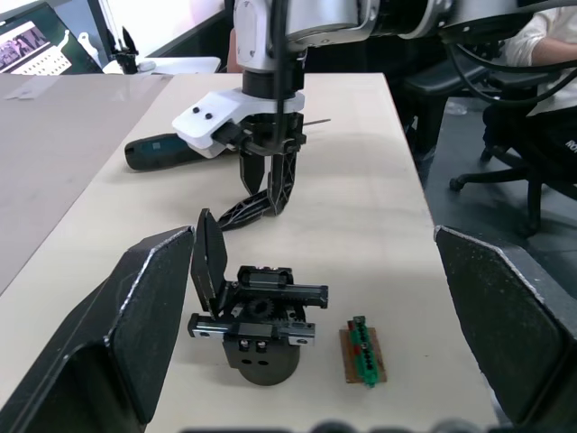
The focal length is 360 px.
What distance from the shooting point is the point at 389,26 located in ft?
0.897

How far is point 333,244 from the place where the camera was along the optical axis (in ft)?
1.101

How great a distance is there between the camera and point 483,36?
27.6 cm

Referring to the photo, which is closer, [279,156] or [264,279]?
[264,279]

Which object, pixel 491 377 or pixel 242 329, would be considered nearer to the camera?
pixel 491 377

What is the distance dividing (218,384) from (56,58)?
971mm

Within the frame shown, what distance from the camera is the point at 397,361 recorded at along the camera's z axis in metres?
0.247

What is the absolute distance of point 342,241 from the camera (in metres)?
0.337

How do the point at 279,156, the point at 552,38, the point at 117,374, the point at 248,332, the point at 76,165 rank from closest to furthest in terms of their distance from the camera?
the point at 117,374, the point at 248,332, the point at 279,156, the point at 76,165, the point at 552,38

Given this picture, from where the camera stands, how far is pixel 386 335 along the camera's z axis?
0.263m

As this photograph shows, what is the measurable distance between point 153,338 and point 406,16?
0.964 feet

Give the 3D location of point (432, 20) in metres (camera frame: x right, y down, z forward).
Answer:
(0.114, -0.151, 0.273)

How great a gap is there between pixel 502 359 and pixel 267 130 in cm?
26.3

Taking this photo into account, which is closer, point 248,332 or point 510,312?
point 510,312

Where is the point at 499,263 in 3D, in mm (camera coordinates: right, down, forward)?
(44, 10, 73)

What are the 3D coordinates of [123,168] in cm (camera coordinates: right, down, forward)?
(-20.2, -5.6, 43.9)

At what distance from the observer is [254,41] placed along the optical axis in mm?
275

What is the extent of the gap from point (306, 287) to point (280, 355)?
44 millimetres

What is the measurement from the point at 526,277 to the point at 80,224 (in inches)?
15.61

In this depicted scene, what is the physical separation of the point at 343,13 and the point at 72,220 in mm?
329

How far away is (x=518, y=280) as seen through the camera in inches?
2.65

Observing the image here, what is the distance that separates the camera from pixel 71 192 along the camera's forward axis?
1.331ft

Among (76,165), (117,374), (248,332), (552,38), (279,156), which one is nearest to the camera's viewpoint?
(117,374)
